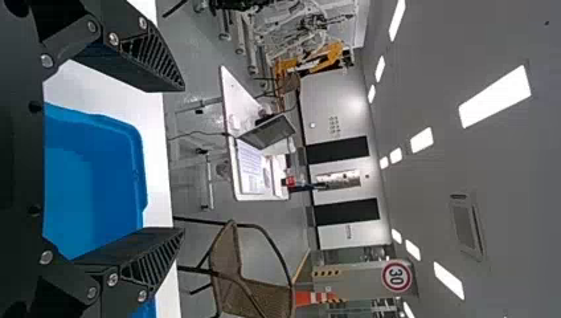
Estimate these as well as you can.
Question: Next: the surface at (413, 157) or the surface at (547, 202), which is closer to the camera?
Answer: the surface at (547, 202)

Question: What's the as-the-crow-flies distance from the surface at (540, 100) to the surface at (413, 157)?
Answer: 3.56 m

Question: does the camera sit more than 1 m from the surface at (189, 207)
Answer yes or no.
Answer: yes

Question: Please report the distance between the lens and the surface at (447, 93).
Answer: 3.80 m

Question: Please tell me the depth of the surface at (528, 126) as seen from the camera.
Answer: 2.39 m

